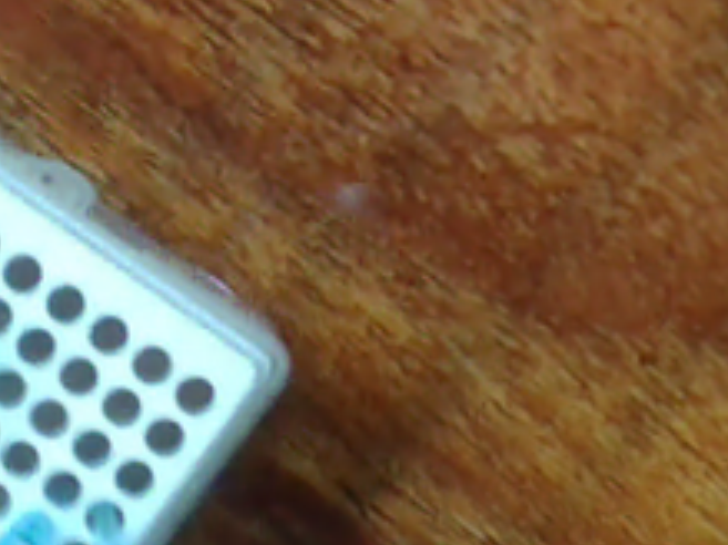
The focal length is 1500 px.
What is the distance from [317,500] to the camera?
14.02 inches

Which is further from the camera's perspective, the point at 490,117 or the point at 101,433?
the point at 490,117

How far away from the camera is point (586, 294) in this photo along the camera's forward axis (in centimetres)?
35.5

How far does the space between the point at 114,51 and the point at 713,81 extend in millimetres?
134

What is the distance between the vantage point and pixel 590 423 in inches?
14.08

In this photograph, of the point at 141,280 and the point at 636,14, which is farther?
the point at 636,14

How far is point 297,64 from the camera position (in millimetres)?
348

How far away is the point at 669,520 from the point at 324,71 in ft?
0.431

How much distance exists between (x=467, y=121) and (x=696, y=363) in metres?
0.077

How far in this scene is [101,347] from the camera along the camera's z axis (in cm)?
29.4

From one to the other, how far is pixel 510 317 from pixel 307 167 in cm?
5.8

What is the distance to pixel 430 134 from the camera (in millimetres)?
351

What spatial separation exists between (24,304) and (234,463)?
8.2 centimetres

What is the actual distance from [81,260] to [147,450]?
0.040 meters

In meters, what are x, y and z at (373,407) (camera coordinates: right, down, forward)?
(0.002, 0.032, 0.355)

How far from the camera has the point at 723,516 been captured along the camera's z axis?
14.21 inches

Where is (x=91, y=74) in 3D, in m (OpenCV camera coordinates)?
(-0.063, -0.046, 0.346)

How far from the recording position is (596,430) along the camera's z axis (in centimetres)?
35.8

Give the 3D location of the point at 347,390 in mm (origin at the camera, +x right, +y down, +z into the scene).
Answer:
(-4, 28, 355)

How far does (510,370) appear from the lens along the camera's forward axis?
0.356m

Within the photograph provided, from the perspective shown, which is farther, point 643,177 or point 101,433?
point 643,177
